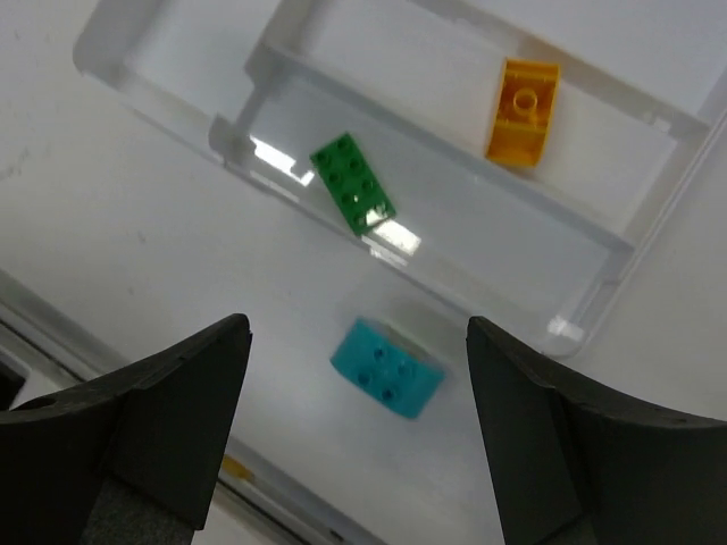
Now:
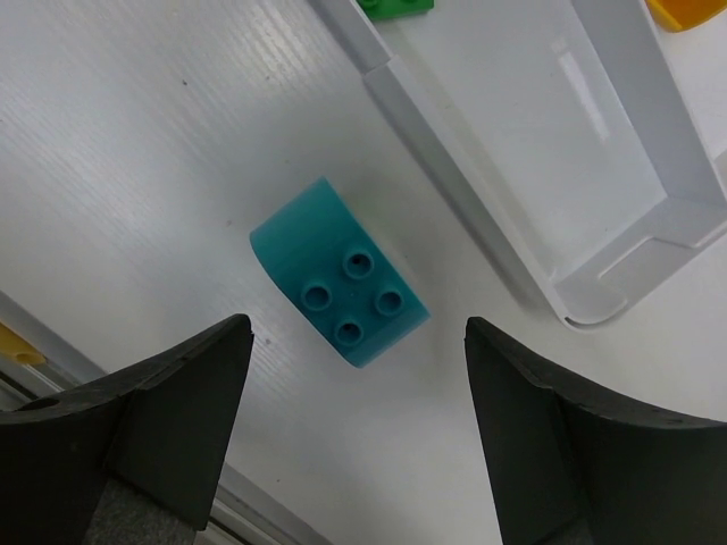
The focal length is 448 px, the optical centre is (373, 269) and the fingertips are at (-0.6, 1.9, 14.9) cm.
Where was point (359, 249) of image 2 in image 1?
[378, 346]
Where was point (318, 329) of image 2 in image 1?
[373, 398]
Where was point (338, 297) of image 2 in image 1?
[376, 376]
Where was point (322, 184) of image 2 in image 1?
[358, 319]
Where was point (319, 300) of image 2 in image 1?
[366, 380]
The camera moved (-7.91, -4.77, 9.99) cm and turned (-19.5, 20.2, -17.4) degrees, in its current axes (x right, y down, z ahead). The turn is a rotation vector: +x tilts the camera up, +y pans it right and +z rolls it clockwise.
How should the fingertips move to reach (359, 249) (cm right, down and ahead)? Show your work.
In image 1: (378, 346)
Lens distortion: small
Corrected for the turn = (378, 346) rotated by (19.5, -20.2, 17.4) degrees = (213, 165)
Disparity in x = 213 - 359 = -146 px
Pixels from centre = 213 - 373 = -160 px
Depth = (focal length * move right - pixels from centre * move ahead) / disparity = (448 * (-7.91) - (-160) * 9.99) / (-146) = (-3543.68 - (-1598.4)) / (-146) = -1945.28 / (-146) = 13.3 cm
Right of the camera = (x - centre x) * depth / focal length = (359 - 373) * 13.3 / 448 = -0.4 cm
Down from the camera = (y - centre y) * depth / focal length = (249 - 269) * 13.3 / 448 = -0.6 cm
Offset = (right, down, depth) - fingertips = (-0.4, -0.6, 13.3) - (-0.6, 1.9, 14.9) = (0.2, -2.5, -1.6) cm
Between the fingers? no
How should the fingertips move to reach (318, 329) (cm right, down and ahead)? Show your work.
In image 1: (373, 398)
Lens distortion: small
Corrected for the turn = (373, 398) rotated by (19.5, -20.2, 17.4) degrees = (195, 215)
Disparity in x = 195 - 318 = -123 px
Pixels from centre = 195 - 373 = -178 px
Depth = (focal length * move right - pixels from centre * move ahead) / disparity = (448 * (-7.91) - (-178) * 9.99) / (-123) = (-3543.68 - (-1778.22)) / (-123) = -1765.46 / (-123) = 14.4 cm
Right of the camera = (x - centre x) * depth / focal length = (318 - 373) * 14.4 / 448 = -1.8 cm
Down from the camera = (y - centre y) * depth / focal length = (329 - 269) * 14.4 / 448 = 1.9 cm
Offset = (right, down, depth) - fingertips = (-1.8, 1.9, 14.4) - (-0.6, 1.9, 14.9) = (-1.2, 0.0, -0.5) cm
Between the fingers? yes
